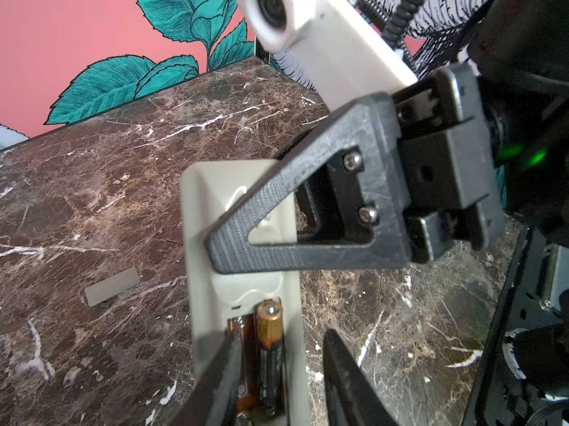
Measure the straight-line distance from the surface at (347, 234) to the surface at (445, 245). I need it in mm.
37
Depth comparison between the surface at (32, 328) and the surface at (292, 49): which is farther?
surface at (32, 328)
what's the real distance the surface at (259, 22) to the surface at (561, 54)
I need it in mm.
129
Using depth, how far is the surface at (32, 328) from the surface at (292, 49)? I need it in mm.
376
